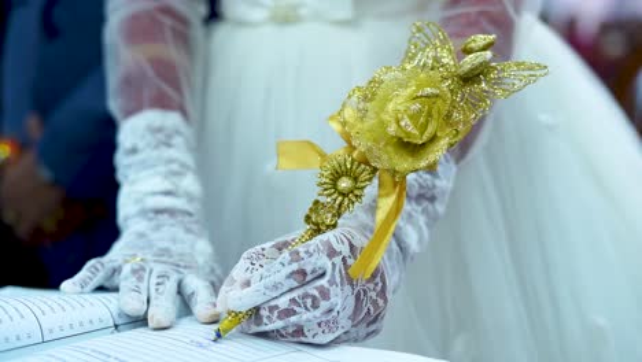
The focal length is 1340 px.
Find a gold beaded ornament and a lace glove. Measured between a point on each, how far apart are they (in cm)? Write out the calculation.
Gold beaded ornament: at (399, 132), depth ≈ 81.7 cm
Lace glove: at (325, 265), depth ≈ 82.2 cm
Gap across the image ≈ 9.3 cm
Depth gap = 82.2 − 81.7 = 0.5 cm
Straight-line distance = √(gap across the image² + depth gap²) = √(9.3² + 0.5²) = 9.3 cm
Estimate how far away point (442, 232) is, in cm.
107.1
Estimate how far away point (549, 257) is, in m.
1.060
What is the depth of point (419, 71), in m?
0.846
